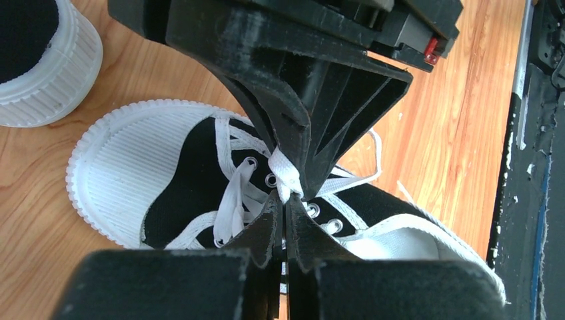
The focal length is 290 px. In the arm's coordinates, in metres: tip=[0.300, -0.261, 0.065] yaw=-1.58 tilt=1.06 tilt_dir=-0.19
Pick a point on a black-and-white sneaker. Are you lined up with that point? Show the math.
Black-and-white sneaker: pixel (171, 178)
Where the gripper would land if it went straight down: (259, 198)
Gap right in the picture ≈ -0.056 m
Gap up in the picture ≈ 0.008 m
Picture right, in the arm's axes = (cos(yaw), sin(yaw)) = (cos(-1.58), sin(-1.58)) = (-0.009, -1.000)
Picture up, in the arm's axes = (-sin(yaw), cos(yaw)) = (1.000, -0.009)
Move = gap right * picture right + gap up * picture up = -0.056 * (-0.009, -1.000) + 0.008 * (1.000, -0.009) = (0.009, 0.056) m
New position = tip + move = (0.300, -0.261) + (0.009, 0.056) = (0.309, -0.205) m
Distance to move = sqrt(0.009^2 + 0.056^2) = 0.057 m
Lined up (within 0.02 m)? 0.057 >= 0.02, so no
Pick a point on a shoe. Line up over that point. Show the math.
Shoe: pixel (50, 39)
Where the gripper would land if it went straight down: (259, 198)
Gap right in the picture ≈ -0.110 m
Gap up in the picture ≈ 0.067 m
Picture right, in the arm's axes = (cos(yaw), sin(yaw)) = (cos(-1.58), sin(-1.58)) = (-0.009, -1.000)
Picture up, in the arm's axes = (-sin(yaw), cos(yaw)) = (1.000, -0.009)
Move = gap right * picture right + gap up * picture up = -0.110 * (-0.009, -1.000) + 0.067 * (1.000, -0.009) = (0.068, 0.109) m
New position = tip + move = (0.300, -0.261) + (0.068, 0.109) = (0.368, -0.152) m
Distance to move = sqrt(0.068^2 + 0.109^2) = 0.128 m
Lined up already (within 0.02 m)? 0.128 >= 0.02, so no
